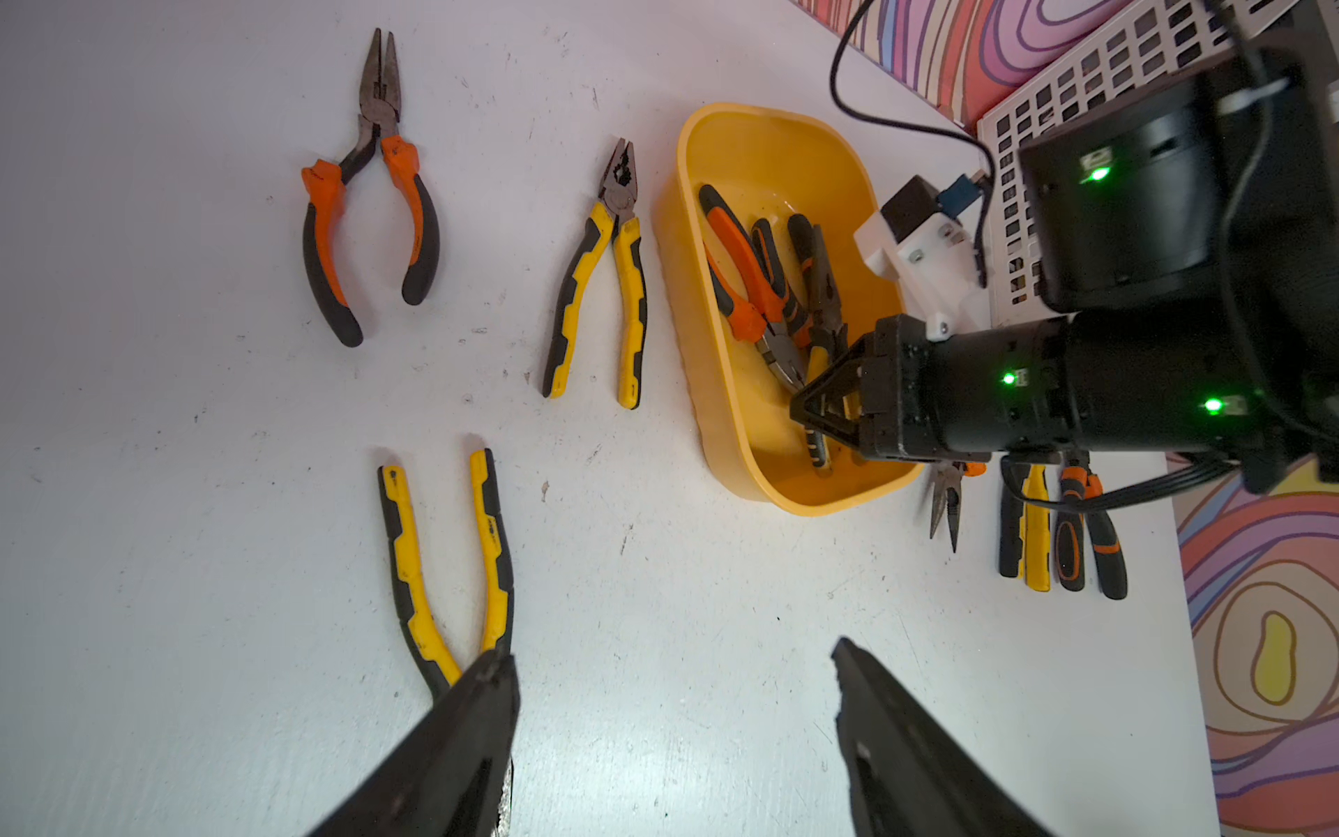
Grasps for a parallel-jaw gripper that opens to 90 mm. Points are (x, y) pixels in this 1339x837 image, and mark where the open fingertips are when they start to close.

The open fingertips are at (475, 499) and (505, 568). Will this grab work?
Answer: No

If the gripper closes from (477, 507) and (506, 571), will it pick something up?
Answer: No

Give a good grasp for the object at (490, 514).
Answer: [[455, 547], [526, 533]]

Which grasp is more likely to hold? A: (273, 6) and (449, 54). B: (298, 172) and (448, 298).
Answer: B

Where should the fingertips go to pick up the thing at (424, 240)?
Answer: [[280, 174], [448, 193]]

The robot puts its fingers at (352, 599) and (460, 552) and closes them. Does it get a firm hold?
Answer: Yes

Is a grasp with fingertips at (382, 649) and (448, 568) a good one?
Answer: Yes

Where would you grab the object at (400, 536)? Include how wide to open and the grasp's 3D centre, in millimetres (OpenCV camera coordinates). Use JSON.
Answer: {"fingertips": [[367, 593], [448, 561]], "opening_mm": 36, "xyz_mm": [-129, 76, 230]}

